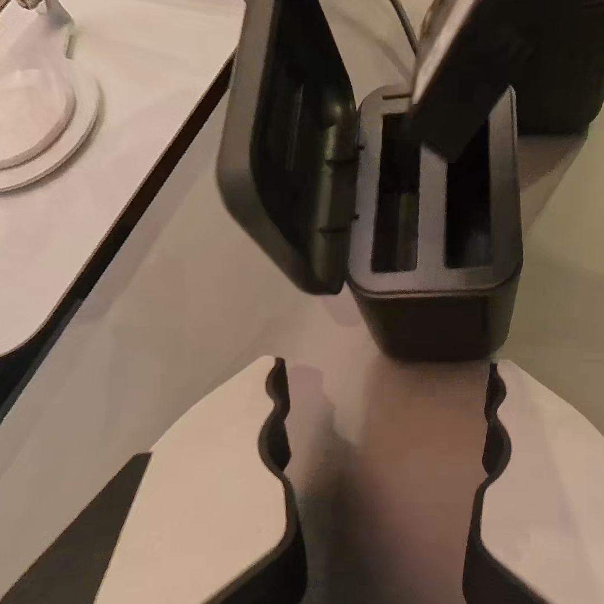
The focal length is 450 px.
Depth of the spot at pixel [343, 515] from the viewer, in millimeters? about 141 millimeters
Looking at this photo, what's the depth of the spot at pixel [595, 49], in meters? about 0.16 meters
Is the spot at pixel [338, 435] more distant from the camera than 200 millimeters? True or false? false
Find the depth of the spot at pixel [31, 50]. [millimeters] about 314 millimeters
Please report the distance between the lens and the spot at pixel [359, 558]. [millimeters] about 132 millimeters
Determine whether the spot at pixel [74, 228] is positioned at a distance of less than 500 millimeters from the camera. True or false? true
